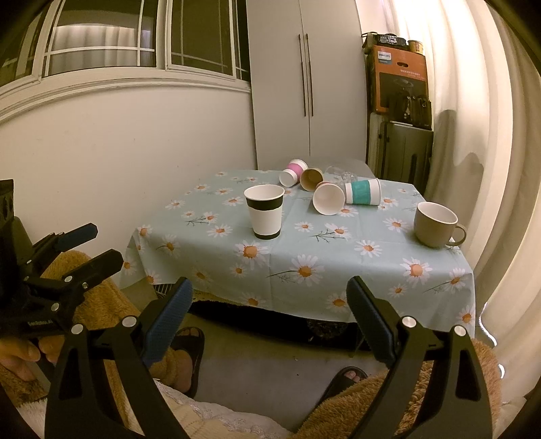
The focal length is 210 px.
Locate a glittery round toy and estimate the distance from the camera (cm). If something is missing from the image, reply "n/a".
n/a
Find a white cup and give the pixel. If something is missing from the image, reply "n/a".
(329, 199)
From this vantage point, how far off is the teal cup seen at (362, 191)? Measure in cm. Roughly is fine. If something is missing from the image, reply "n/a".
47
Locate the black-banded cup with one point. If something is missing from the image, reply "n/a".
(264, 211)
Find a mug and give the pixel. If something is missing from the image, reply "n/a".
(435, 224)
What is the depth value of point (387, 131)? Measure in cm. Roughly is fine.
107
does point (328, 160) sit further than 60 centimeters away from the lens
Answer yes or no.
Yes
